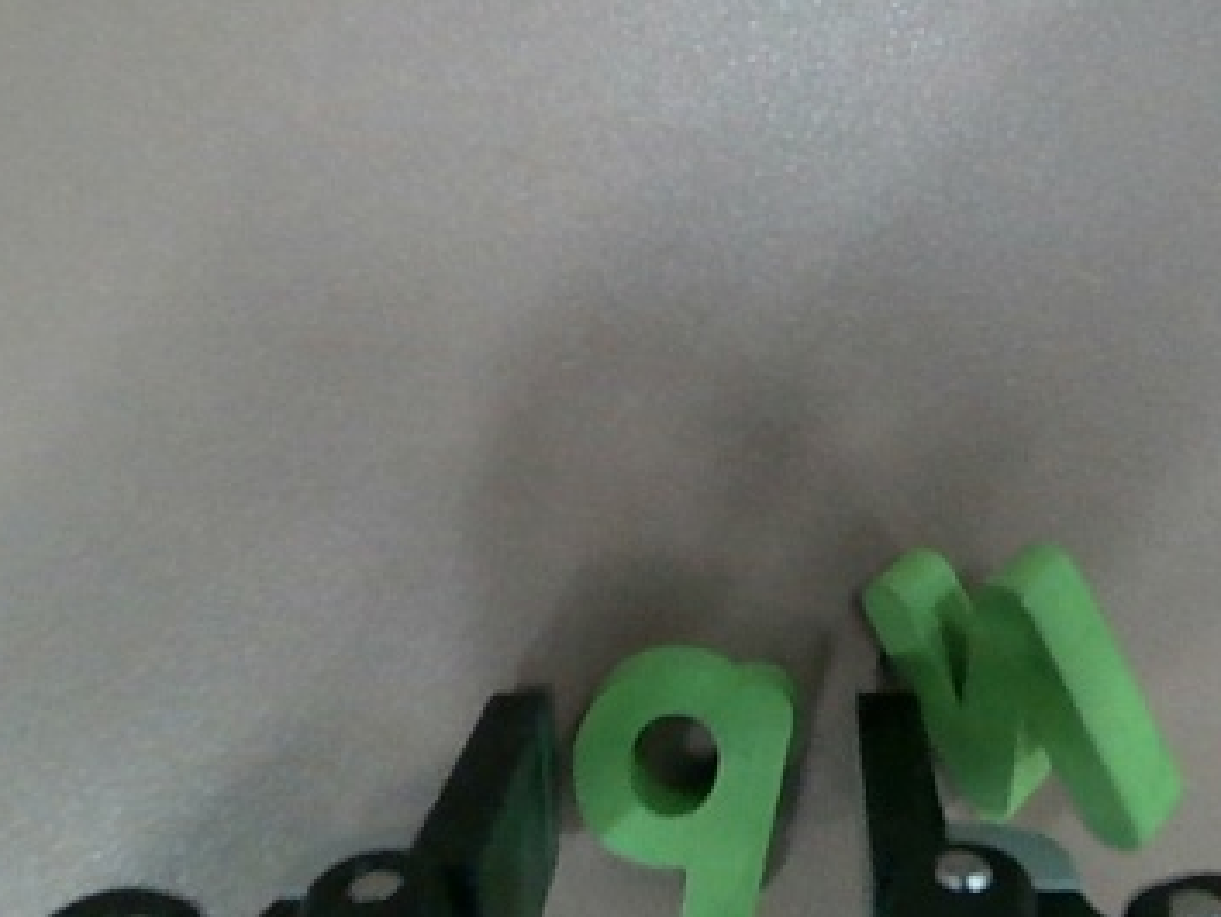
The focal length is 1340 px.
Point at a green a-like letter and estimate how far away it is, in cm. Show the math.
Position in the image: (708, 829)
Edges: (573, 773), (775, 814)
Apparent size = √((775 − 573)² + (814 − 773)²) = 206 px
Physical size ≈ 2.4 cm
Depth = focal length × physical size / apparent size = 1340 × 2.4 / 206 = 15.6 cm
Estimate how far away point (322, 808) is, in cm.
15.9
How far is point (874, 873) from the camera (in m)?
0.123
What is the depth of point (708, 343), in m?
0.157
